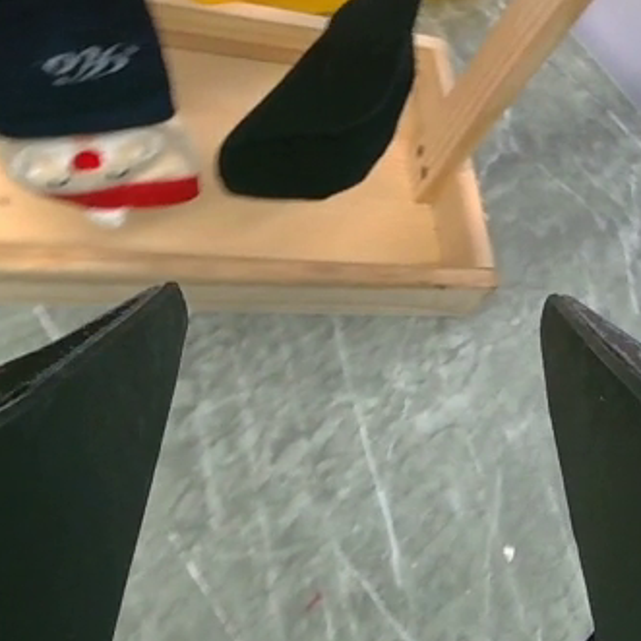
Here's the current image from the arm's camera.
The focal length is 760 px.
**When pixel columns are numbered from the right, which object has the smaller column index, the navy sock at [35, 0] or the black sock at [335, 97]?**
The black sock

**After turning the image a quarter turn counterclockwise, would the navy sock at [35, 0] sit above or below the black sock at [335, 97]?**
Below

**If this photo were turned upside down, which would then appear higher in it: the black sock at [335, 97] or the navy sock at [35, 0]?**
The black sock

